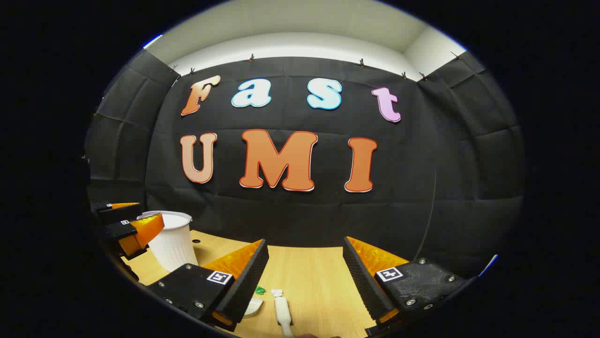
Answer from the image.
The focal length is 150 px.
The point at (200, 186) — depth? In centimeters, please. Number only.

54.9

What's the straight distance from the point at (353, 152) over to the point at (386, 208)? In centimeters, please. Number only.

34.2

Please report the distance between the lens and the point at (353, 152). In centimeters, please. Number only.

56.5

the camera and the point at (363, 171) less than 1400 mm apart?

Yes

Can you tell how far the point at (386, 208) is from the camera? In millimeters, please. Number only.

598

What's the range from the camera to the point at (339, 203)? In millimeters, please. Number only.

583

